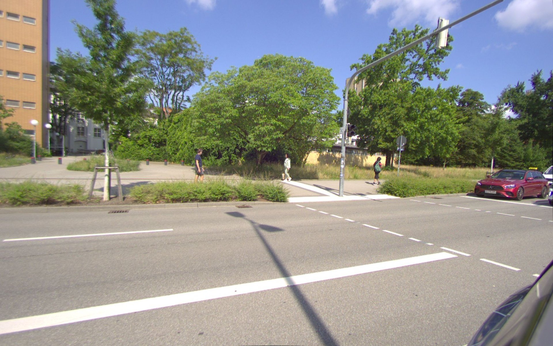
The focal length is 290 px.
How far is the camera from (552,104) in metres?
49.5

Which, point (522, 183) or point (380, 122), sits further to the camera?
point (380, 122)

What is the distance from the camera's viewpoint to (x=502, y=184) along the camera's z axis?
14.0 m

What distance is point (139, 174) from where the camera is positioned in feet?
55.6

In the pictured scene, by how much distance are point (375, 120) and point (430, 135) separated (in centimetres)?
474

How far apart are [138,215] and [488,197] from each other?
15.3 meters

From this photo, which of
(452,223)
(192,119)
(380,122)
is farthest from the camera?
(380,122)

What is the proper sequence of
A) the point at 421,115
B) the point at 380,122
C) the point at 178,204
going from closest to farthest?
the point at 178,204, the point at 380,122, the point at 421,115

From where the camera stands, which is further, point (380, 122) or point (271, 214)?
point (380, 122)

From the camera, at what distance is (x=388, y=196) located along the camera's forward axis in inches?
525

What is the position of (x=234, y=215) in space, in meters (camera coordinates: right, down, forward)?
(-1.07, 1.23, 7.92)

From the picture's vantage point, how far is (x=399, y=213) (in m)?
8.92

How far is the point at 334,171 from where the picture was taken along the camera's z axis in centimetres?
2125

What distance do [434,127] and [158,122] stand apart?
3321 centimetres

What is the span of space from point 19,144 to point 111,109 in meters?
26.6

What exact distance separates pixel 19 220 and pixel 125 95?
4.43 meters

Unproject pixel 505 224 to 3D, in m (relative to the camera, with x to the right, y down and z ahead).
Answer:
(6.20, 1.40, 7.61)

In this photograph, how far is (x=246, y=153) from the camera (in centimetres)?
2728

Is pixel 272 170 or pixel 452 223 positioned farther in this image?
pixel 272 170

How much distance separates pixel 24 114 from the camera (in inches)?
1514

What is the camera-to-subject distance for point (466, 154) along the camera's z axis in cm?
3774

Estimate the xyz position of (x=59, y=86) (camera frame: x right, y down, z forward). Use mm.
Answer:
(-6221, -2320, 8347)

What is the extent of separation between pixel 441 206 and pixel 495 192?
580cm
